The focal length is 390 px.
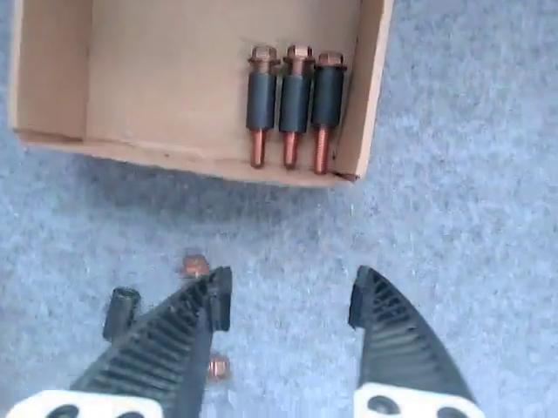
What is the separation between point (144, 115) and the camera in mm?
268

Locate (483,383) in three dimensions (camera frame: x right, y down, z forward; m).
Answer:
(0.135, 0.119, 0.269)

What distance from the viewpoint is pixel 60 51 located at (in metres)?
0.230

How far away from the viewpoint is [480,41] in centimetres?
24.8

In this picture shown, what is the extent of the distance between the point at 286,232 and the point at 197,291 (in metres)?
0.160

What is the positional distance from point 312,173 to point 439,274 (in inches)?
4.34

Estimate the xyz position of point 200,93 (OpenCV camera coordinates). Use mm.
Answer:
(-57, -78, 264)

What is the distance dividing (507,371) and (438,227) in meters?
0.110

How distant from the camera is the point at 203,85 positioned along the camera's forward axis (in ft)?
0.863

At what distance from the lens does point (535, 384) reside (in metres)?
0.266

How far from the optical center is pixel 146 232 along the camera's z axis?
0.276 m

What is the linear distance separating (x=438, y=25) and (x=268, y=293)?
0.206 metres

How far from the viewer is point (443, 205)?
259 mm

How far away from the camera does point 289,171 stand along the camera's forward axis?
245 millimetres
